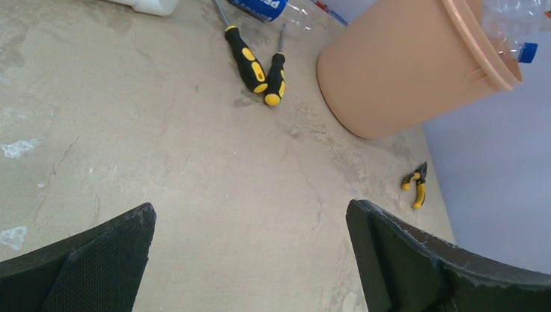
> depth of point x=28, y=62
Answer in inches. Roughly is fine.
I'd estimate 11 inches.
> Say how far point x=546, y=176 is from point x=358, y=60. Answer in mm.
It's about 484 millimetres.
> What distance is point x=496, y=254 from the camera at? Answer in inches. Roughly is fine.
It's roughly 27 inches from the lens.
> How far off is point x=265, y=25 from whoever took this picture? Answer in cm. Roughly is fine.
Maybe 53 centimetres.
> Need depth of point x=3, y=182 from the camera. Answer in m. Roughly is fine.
Estimated at 0.24 metres.
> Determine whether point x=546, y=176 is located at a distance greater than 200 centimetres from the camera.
no
